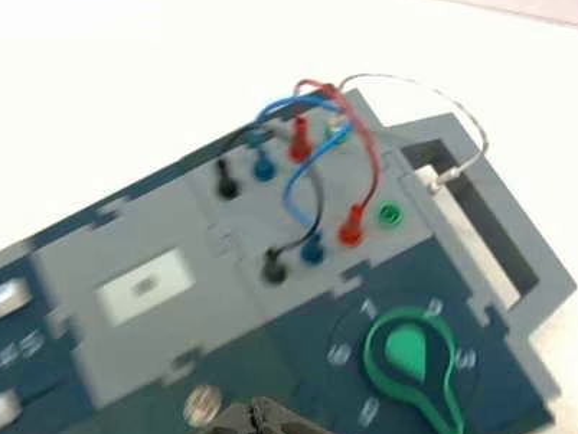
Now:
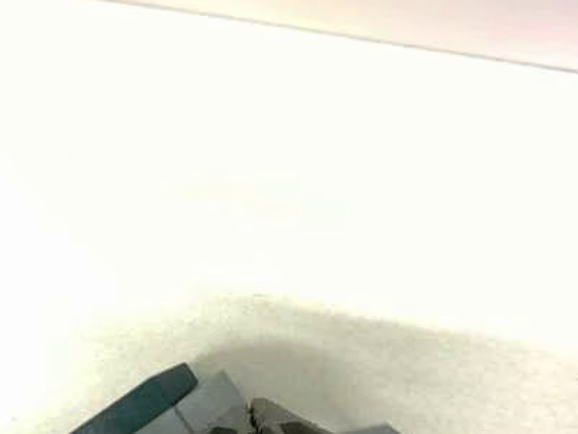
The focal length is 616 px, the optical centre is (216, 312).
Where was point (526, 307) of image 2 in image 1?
[529, 147]
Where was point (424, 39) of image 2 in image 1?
[475, 6]
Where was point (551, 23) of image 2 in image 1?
out of view
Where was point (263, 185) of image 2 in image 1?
[375, 74]
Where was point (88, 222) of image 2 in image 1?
[270, 85]
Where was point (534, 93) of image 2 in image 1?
[538, 39]
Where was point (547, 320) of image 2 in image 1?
[541, 155]
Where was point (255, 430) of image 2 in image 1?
on the gripper
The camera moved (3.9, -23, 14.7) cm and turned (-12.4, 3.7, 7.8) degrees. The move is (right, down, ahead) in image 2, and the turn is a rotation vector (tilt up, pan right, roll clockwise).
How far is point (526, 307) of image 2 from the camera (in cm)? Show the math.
Same point in image 1: (529, 147)
Lens distortion: small
Without the rotation = (529, 147) rotated by (12.4, -3.7, -7.8) degrees = (471, -42)
Parallax in y = -42 − 307 = -349 px
Pixels from centre = -42 − 312 = -354 px
Depth = (focal length × move down − pixels from centre × move ahead) ÷ parallax = (616 × (-23) − (-354) × 14.7) ÷ (-349) = (-14168 − (-5203.8)) ÷ (-349) = -8964.2 ÷ (-349) = 25.7 cm
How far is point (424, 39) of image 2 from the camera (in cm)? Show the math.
Same point in image 1: (475, 6)
Lens distortion: small
Without the rotation = (475, 6) rotated by (12.4, -3.7, -7.8) degrees = (406, -209)
Parallax in y = -209 − 39 = -248 px
Pixels from centre = -209 − 312 = -521 px
Depth = (focal length × move down − pixels from centre × move ahead) ÷ parallax = (616 × (-23) − (-521) × 14.7) ÷ (-248) = (-14168 − (-7658.7)) ÷ (-248) = -6509.3 ÷ (-248) = 26.2 cm
